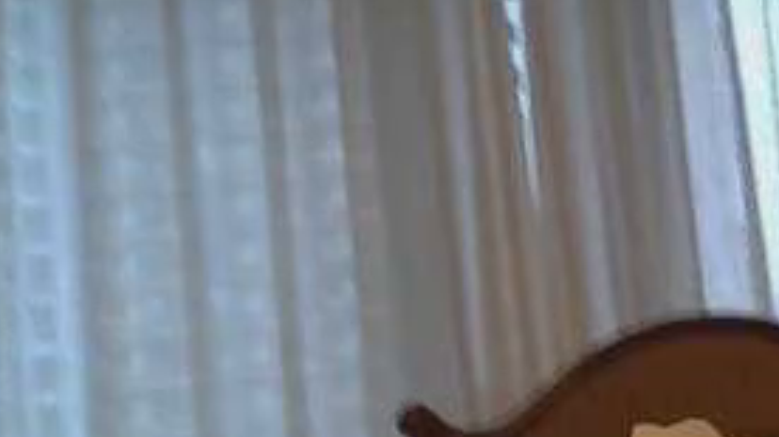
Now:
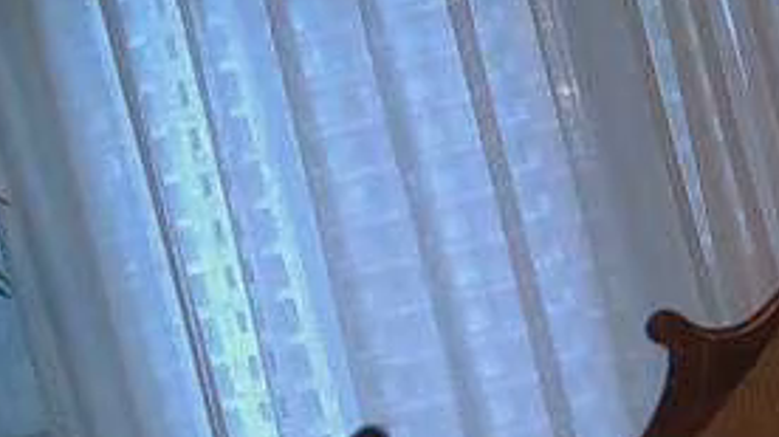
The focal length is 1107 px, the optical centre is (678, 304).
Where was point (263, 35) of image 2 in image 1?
[65, 94]
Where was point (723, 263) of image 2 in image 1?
[492, 379]
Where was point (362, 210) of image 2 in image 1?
[135, 280]
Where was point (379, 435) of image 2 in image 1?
out of view
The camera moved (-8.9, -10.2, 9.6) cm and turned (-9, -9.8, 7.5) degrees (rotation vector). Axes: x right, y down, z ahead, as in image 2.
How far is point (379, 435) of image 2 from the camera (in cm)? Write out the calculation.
In image 1: out of view, so can't triangulate
Depth: about 189.0 cm
